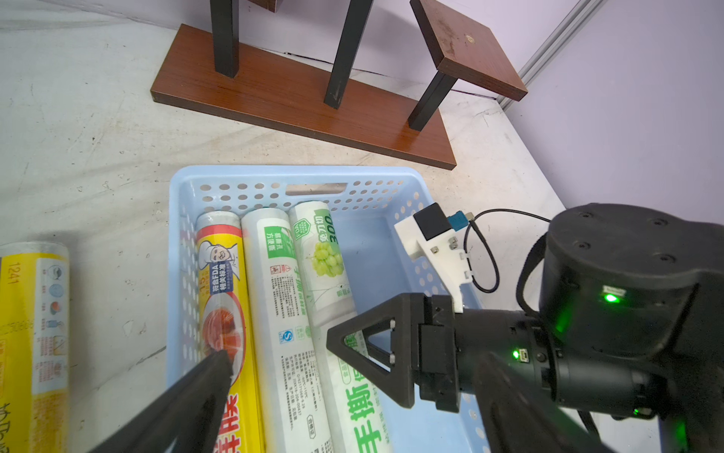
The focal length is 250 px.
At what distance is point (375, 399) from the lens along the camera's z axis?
0.705 feet

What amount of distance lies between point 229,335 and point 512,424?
0.198 m

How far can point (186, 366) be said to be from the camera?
0.166 metres

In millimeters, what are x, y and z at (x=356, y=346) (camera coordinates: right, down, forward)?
(0, 96, 212)

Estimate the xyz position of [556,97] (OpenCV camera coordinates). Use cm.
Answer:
(48.6, -28.7, 61.7)

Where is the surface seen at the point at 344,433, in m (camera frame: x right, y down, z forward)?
(-0.010, 0.153, 0.198)

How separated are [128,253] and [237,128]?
0.194 metres

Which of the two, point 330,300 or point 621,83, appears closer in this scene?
point 330,300

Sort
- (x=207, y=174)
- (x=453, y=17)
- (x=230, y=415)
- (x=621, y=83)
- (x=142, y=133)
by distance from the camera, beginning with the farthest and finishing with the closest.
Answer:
(x=621, y=83) > (x=453, y=17) > (x=142, y=133) > (x=207, y=174) > (x=230, y=415)

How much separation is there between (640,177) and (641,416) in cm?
57.4

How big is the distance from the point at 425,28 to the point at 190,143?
33.3 cm

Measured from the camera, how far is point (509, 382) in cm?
8.2

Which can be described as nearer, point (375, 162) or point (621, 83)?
point (375, 162)

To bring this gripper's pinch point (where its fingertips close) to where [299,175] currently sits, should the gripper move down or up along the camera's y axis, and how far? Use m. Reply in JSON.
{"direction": "up", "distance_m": 0.094}

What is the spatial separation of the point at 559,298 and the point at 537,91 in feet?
2.367

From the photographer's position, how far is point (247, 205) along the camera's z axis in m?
0.255

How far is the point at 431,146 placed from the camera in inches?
18.55

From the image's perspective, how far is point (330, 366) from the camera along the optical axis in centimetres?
21.6

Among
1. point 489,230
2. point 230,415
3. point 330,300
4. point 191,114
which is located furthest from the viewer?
point 489,230

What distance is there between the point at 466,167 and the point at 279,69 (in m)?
0.381

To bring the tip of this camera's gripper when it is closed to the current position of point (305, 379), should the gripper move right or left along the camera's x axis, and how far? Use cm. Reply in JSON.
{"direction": "left", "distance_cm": 4.1}

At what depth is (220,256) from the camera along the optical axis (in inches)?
9.03

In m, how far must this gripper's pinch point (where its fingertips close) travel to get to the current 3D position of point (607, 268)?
0.117

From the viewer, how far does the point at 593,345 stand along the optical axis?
0.428ft

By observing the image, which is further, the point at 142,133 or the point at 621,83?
the point at 621,83

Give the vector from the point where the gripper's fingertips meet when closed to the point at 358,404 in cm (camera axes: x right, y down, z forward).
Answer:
(0.1, 9.0, 11.5)

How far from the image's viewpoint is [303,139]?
386mm
